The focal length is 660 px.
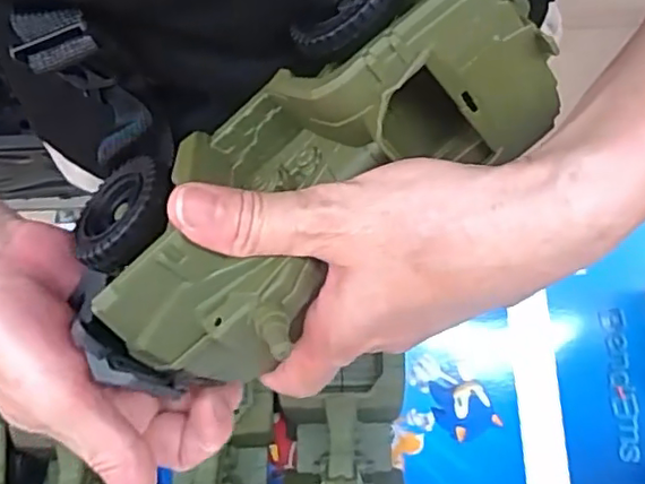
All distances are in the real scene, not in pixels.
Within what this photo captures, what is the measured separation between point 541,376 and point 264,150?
31.1 cm

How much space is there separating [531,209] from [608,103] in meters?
0.051

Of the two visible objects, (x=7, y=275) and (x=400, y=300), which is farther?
(x=7, y=275)

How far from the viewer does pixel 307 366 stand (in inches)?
9.52

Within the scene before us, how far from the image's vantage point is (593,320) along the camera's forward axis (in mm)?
481

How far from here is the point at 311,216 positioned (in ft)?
0.682

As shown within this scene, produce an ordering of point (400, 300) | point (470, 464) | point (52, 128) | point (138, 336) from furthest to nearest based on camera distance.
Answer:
point (470, 464)
point (52, 128)
point (138, 336)
point (400, 300)

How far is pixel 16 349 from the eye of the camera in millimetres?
238

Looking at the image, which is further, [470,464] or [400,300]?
[470,464]

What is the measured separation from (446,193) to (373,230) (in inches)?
0.97

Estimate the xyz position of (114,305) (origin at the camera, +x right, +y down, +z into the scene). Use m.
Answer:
(-0.067, 0.019, 0.225)

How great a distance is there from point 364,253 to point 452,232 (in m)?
0.029

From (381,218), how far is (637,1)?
0.344 metres

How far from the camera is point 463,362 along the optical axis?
0.481m

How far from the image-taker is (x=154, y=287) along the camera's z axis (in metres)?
0.224

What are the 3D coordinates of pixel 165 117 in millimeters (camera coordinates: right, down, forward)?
(-73, -60, 310)

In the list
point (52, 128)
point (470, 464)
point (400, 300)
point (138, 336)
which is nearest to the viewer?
point (400, 300)

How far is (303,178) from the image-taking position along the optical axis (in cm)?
24.4

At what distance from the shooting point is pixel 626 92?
0.654 ft

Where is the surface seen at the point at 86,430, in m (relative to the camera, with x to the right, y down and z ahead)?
(-0.081, 0.063, 0.246)

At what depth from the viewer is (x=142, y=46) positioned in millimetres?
248

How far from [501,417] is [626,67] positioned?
314mm

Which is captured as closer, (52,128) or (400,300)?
(400,300)
